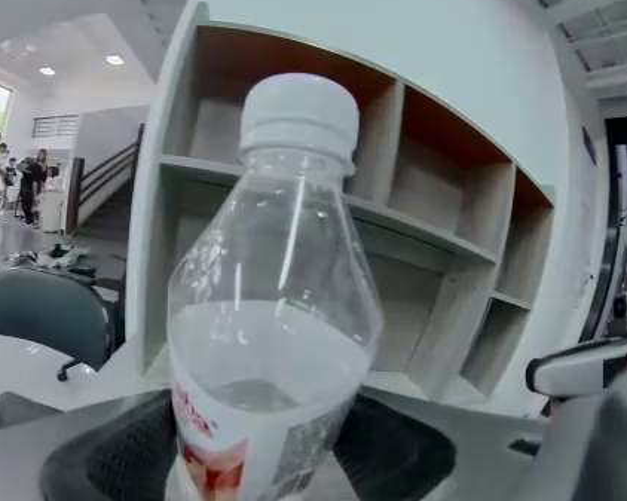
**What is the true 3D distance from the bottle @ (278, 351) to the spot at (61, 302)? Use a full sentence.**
Taking depth into account, the bottle @ (278, 351) and the spot at (61, 302) are 23.8in apart.

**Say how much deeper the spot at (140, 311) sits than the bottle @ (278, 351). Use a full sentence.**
Taking the bottle @ (278, 351) as the reference, the spot at (140, 311) is farther away by 7.9in.

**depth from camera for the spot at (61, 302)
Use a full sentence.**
As far as I can tell, the spot at (61, 302) is 11.5in from the camera.

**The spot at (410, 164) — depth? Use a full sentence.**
The camera sees the spot at (410, 164) at a depth of 19.0in.

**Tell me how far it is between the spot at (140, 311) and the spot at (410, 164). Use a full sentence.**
Measured point to point, the spot at (140, 311) and the spot at (410, 164) are 22.6in apart.

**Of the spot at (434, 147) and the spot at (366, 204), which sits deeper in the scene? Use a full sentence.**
Comparing how far the spot at (434, 147) and the spot at (366, 204) are from the camera, the farther is the spot at (434, 147).

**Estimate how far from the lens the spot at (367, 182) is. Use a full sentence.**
The spot at (367, 182) is at a depth of 14.6in.

